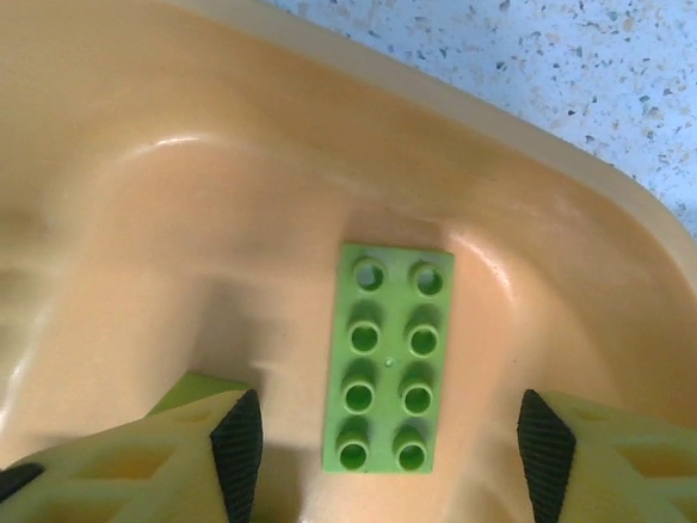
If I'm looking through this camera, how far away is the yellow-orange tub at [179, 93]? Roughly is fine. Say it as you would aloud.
One hundred eight millimetres
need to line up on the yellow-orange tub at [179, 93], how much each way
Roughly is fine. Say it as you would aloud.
Left by forty-nine millimetres; up by fifty-five millimetres
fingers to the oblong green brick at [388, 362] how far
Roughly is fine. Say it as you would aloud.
Forty-one millimetres
